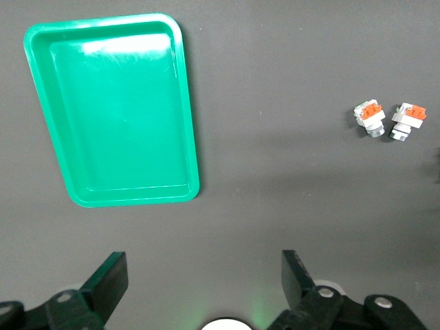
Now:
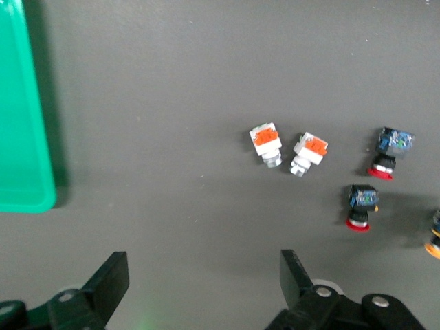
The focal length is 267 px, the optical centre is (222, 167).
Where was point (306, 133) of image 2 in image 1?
[404, 104]
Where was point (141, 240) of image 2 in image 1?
[263, 218]
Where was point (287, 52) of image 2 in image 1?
[380, 38]
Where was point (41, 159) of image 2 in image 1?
[190, 156]
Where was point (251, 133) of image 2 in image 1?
[355, 110]
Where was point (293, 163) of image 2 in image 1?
[395, 130]
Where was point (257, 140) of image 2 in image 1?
[363, 115]
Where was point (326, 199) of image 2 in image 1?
[425, 160]
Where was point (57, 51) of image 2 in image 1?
[198, 70]
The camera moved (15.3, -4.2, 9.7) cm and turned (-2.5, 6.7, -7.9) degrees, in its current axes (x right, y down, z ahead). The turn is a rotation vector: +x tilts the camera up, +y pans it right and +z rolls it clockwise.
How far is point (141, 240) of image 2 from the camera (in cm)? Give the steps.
Match in image 1: (263, 218)
Lens distortion: small
Corrected for the turn = (263, 218) rotated by (2.5, -6.7, 7.9) degrees = (225, 209)
Parallax in x = 225 − 141 = 84 px
Pixels from centre = 225 − 222 = 3 px
Depth = (focal length × move right − pixels from centre × move ahead) ÷ parallax = (267 × 15.3 − 3 × 9.7) ÷ 84 = (4085.1 − 29.1) ÷ 84 = 4056 ÷ 84 = 48.3 cm
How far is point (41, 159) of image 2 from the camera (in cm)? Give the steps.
Match in image 1: (190, 156)
Lens distortion: small
Corrected for the turn = (190, 156) rotated by (2.5, -6.7, 7.9) degrees = (160, 137)
Parallax in x = 160 − 41 = 119 px
Pixels from centre = 160 − 222 = -62 px
Depth = (focal length × move right − pixels from centre × move ahead) ÷ parallax = (267 × 15.3 − (-62) × 9.7) ÷ 119 = (4085.1 − (-601.4)) ÷ 119 = 4686.5 ÷ 119 = 39.4 cm
